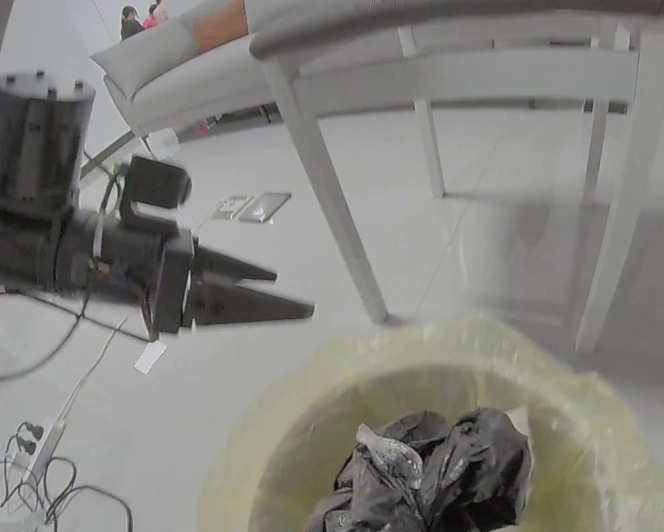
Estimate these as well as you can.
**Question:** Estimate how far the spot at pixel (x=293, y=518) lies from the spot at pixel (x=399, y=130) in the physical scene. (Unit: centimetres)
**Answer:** ~117.7 centimeters

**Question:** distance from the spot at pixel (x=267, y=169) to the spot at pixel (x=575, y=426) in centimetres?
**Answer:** ~125.4 centimeters

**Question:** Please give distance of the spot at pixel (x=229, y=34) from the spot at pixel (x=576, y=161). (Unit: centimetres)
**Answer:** ~210.1 centimeters

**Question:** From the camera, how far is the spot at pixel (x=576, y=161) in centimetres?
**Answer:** ~72.8 centimeters

